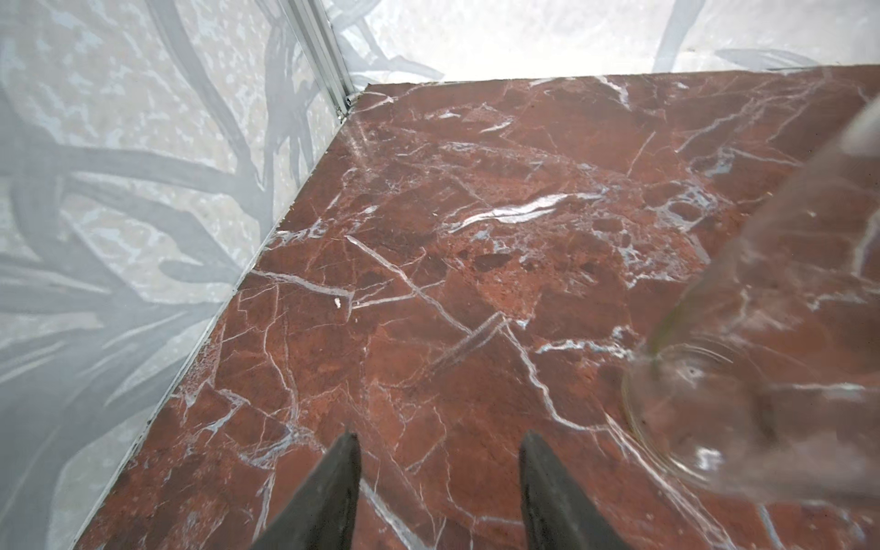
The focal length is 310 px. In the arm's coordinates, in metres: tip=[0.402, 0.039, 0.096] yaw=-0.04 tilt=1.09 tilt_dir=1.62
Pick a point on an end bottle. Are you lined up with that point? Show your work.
End bottle: at (762, 380)
Spot straight below the gripper: (466, 473)
Gap right in the image ≈ 0.160 m
Gap up in the image ≈ 0.036 m
Image right, in the arm's axes = (cos(yaw), sin(yaw)) = (cos(-0.04), sin(-0.04)) = (0.999, -0.040)
Image up, in the arm's axes = (-sin(yaw), cos(yaw)) = (0.040, 0.999)
Move = gap right × image right + gap up × image up = 0.160 × (0.999, -0.040) + 0.036 × (0.040, 0.999) = (0.161, 0.030) m
New position = tip + move = (0.402, 0.039) + (0.161, 0.030) = (0.563, 0.069) m
Distance to move = √(0.161² + 0.030²) = 0.164 m
Lined up (within 0.02 m)? 0.164 ≥ 0.02, so no
